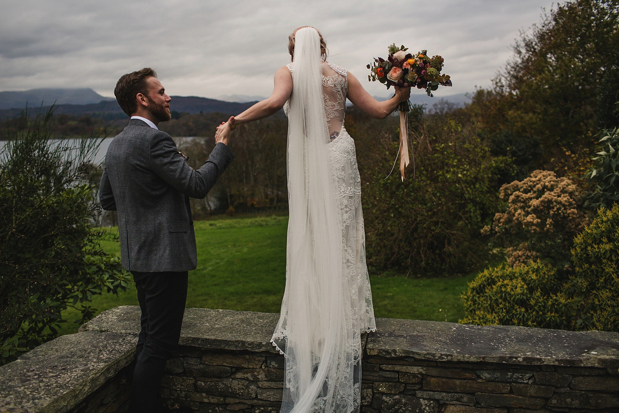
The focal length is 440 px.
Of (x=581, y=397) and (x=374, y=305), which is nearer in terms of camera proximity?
(x=581, y=397)

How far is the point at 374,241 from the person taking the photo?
8289mm

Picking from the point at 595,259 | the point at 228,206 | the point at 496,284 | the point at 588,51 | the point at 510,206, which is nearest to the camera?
the point at 595,259

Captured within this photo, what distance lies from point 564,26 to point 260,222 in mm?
12714

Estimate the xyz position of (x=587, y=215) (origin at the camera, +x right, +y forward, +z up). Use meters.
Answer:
(3.21, 5.04, -0.11)

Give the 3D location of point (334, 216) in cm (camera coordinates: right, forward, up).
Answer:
(17, 286, -7)

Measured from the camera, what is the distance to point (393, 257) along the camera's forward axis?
8.29 meters

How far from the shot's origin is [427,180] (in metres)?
7.68

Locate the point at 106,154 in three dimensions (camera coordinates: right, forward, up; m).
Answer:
(-1.18, 2.55, 0.30)

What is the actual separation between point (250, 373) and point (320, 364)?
1.74 ft

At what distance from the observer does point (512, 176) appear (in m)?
11.8

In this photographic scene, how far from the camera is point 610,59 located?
1164 centimetres

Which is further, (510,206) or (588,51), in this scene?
(588,51)

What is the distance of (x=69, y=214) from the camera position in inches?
151

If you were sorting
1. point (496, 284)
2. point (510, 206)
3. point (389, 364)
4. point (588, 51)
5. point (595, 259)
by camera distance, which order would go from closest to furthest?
1. point (389, 364)
2. point (595, 259)
3. point (496, 284)
4. point (510, 206)
5. point (588, 51)

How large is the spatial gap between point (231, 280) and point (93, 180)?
431cm

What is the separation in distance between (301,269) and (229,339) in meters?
0.66

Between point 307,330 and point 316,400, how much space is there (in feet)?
1.37

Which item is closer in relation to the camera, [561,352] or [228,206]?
[561,352]

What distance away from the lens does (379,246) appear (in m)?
8.33

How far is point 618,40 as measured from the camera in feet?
37.6

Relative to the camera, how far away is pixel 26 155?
3.78m

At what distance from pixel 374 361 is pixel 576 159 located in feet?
29.6
